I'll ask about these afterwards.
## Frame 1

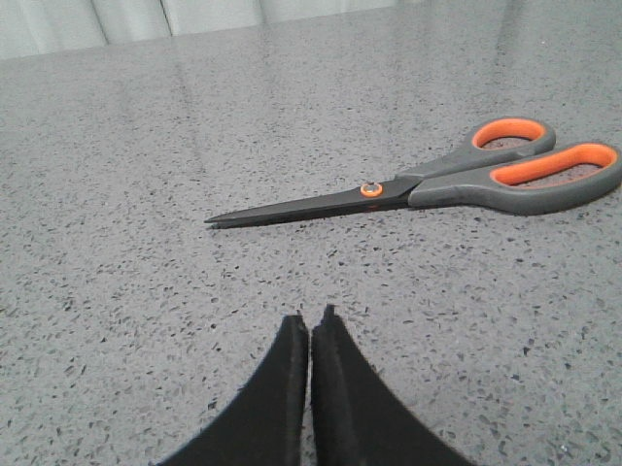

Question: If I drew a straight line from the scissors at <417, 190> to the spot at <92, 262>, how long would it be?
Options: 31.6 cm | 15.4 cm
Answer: 15.4 cm

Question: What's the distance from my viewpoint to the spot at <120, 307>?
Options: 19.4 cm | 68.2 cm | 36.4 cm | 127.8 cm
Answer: 19.4 cm

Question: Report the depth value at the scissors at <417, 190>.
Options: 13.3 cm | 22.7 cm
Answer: 22.7 cm

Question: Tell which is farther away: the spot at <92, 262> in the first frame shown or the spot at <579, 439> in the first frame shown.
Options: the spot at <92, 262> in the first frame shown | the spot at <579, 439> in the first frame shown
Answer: the spot at <92, 262> in the first frame shown

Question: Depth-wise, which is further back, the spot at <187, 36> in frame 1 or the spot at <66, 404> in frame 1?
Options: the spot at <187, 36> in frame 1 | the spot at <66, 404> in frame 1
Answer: the spot at <187, 36> in frame 1

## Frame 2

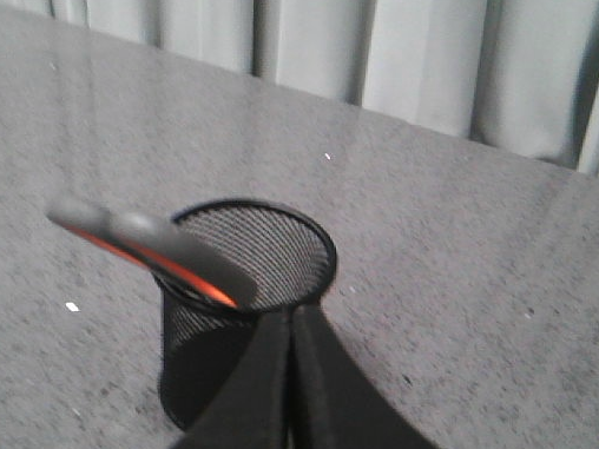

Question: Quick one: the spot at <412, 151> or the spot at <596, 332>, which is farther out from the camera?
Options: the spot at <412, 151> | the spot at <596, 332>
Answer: the spot at <412, 151>

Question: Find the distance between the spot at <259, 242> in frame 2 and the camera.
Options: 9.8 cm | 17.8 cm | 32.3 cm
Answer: 32.3 cm

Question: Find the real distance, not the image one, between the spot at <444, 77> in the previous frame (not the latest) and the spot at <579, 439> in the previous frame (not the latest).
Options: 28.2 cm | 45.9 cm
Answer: 28.2 cm

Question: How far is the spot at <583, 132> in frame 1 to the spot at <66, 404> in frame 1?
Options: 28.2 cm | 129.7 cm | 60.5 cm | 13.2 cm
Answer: 28.2 cm

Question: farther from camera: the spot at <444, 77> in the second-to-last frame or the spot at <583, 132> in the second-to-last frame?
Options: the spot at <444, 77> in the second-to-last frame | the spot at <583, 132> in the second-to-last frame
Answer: the spot at <444, 77> in the second-to-last frame

